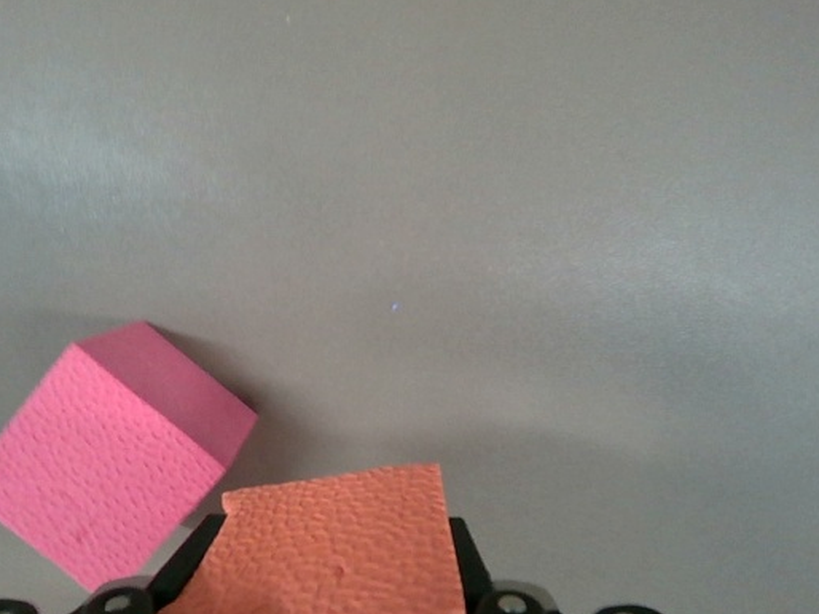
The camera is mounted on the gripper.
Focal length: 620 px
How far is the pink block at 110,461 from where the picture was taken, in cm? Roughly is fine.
19
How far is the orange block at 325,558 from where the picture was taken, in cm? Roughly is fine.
12
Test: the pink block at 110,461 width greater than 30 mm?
Yes
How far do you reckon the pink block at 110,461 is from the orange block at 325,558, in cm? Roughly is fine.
10
